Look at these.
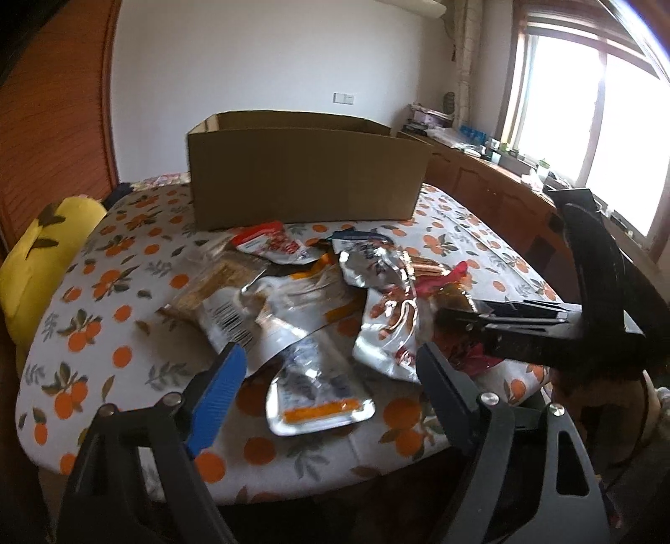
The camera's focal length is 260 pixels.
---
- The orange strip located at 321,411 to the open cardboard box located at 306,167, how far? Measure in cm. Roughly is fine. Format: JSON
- {"answer_cm": 25}
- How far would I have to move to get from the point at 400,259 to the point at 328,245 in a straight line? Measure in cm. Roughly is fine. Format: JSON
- {"answer_cm": 8}
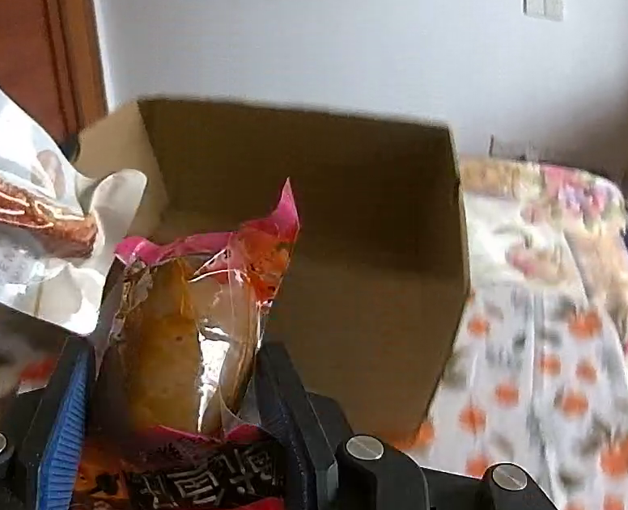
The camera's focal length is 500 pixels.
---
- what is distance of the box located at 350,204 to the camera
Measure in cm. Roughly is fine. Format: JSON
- {"answer_cm": 47}
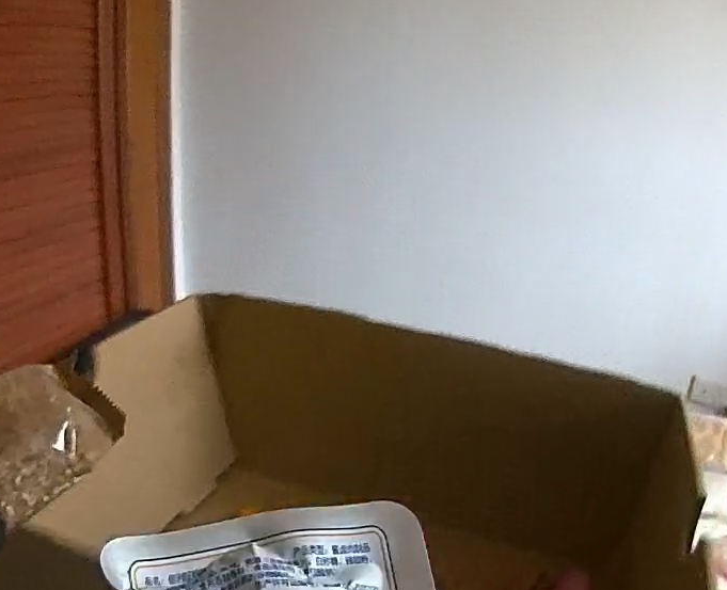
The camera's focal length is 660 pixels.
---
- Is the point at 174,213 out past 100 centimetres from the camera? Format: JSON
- {"answer": true}
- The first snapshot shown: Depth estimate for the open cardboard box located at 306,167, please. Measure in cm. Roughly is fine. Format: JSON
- {"answer_cm": 27}
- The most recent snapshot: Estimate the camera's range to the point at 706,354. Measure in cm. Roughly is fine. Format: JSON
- {"answer_cm": 182}
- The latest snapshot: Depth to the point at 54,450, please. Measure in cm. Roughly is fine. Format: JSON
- {"answer_cm": 15}
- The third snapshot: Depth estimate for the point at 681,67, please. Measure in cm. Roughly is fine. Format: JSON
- {"answer_cm": 165}
